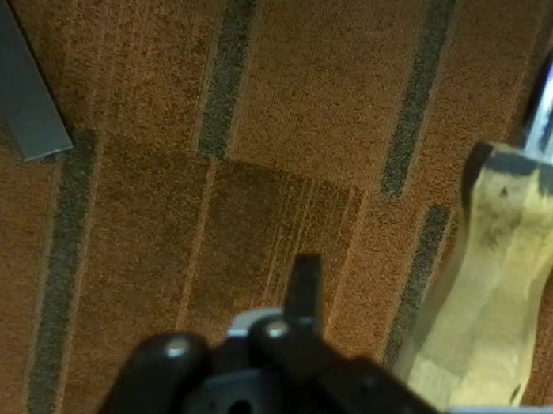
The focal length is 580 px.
**Guess how far the spot at 77,378 is from the lens. No need to be exact.**
The estimated depth of the spot at 77,378 from the camera is 1086 mm.

**Which of the spot at 355,228 or the handle near 507,269 is the shorter distance from the camera?**
Of the two, the spot at 355,228 and the handle near 507,269, the one nearest the camera is the handle near 507,269.

**Say the depth of the spot at 256,183. No need to be exact.**
From the viewpoint of this photo, the spot at 256,183 is 1014 mm away.

